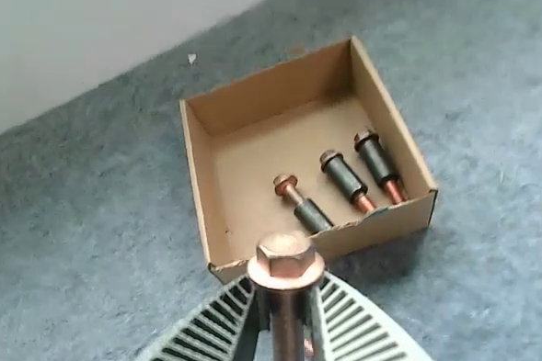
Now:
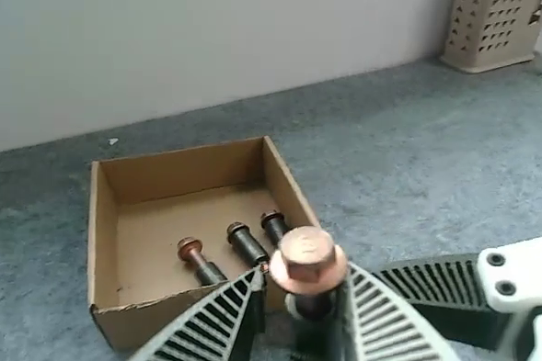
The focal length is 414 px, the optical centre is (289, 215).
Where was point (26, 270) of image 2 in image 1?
[146, 215]
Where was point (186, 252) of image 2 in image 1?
[282, 189]
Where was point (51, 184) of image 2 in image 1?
[145, 121]
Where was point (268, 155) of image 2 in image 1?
[356, 61]
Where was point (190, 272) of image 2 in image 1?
[289, 209]
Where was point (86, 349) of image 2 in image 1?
[210, 290]
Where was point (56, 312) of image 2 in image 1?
[180, 254]
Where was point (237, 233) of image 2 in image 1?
[331, 163]
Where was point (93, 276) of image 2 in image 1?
[205, 234]
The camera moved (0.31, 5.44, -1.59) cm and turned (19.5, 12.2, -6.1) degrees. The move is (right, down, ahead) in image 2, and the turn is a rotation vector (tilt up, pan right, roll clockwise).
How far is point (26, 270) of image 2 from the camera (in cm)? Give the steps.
Match in image 1: (146, 215)
Lens distortion: small
Corrected for the turn = (146, 215) rotated by (-19.5, -12.2, 6.1) degrees = (18, 346)
Parallax in y = 346 - 270 = 76 px
Pixels from centre = 346 - 215 = 131 px
Depth = (focal length × move down - pixels from centre × move ahead) / parallax = (414 × 5.44 - 131 × (-1.59)) / 76 = (2252.16 - (-208.29)) / 76 = 2460.45 / 76 = 32.4 cm
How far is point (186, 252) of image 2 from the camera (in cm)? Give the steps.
Match in image 1: (282, 189)
Lens distortion: small
Corrected for the turn = (282, 189) rotated by (-19.5, -12.2, 6.1) degrees = (185, 329)
Parallax in y = 329 - 252 = 77 px
Pixels from centre = 329 - 215 = 114 px
Depth = (focal length × move down - pixels from centre × move ahead) / parallax = (414 × 5.44 - 114 × (-1.59)) / 77 = (2252.16 - (-181.26)) / 77 = 2433.42 / 77 = 31.6 cm
